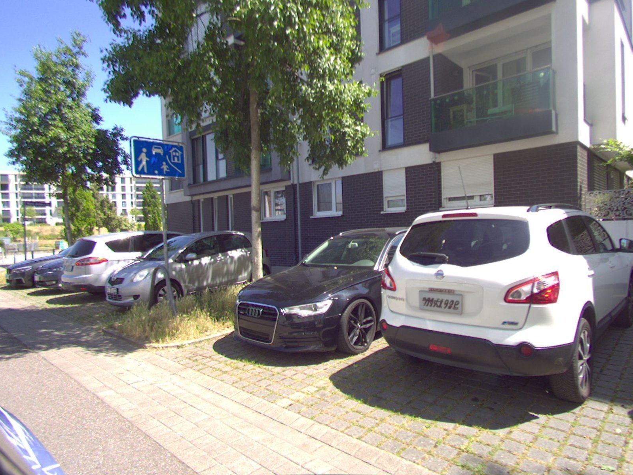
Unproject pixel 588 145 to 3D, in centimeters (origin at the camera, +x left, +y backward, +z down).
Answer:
(-632, -893, -209)

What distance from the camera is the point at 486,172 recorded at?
32.0ft

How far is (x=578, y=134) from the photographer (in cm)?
824

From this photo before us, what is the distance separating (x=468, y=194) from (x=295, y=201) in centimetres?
657

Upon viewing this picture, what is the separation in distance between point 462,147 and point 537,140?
1.77 metres

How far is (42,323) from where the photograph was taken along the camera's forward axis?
7825mm

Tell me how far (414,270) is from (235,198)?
1464 cm

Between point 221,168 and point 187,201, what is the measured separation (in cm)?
360

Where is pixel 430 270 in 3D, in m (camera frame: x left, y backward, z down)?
(-0.96, -3.29, 0.27)

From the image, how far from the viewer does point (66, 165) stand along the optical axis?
54.8ft

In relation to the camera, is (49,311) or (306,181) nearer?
(49,311)

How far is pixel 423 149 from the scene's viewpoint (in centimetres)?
1089

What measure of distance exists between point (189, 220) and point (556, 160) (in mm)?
16552

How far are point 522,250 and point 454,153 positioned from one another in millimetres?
7817

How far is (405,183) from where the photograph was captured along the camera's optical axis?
11356 mm

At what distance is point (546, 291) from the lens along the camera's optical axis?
2.81 meters

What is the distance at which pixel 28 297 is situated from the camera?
11.2 metres

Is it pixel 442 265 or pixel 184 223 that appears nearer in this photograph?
pixel 442 265

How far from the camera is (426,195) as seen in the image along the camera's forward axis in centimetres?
1086

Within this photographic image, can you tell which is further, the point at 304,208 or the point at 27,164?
the point at 27,164

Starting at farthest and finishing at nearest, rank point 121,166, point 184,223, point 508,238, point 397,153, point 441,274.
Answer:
point 184,223 > point 121,166 > point 397,153 > point 441,274 > point 508,238

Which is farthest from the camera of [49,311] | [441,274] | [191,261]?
[49,311]

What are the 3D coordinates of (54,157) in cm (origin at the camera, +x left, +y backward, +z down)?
(995, -1539, -295)
